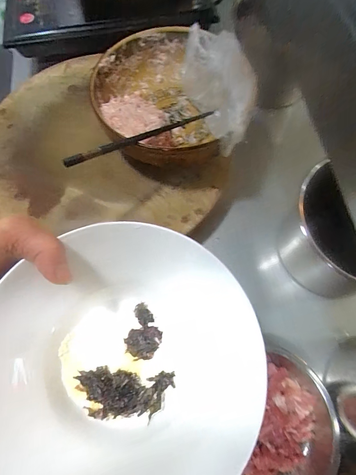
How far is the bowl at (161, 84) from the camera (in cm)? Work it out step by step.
Edge pixels: (90, 94), (257, 94)
True size ≈ 21.6 cm
Size in the image = 257 − 90 = 167 px
Focal length ≈ 290 px
Depth = focal length × true size / size in the image = 290 × 21.6 / 167 = 37.5 cm
